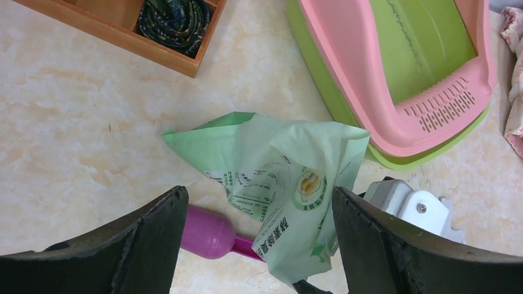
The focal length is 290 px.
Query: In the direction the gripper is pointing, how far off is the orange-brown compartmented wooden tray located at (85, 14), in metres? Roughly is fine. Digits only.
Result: 0.26
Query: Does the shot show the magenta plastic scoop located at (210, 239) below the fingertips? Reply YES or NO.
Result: YES
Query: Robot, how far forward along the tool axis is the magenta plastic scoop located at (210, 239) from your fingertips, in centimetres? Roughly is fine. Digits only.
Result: 7
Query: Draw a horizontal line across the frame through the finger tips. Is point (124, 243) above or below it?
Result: below
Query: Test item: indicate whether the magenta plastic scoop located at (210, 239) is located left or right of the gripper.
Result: left
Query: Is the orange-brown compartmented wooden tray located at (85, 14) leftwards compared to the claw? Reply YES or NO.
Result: YES
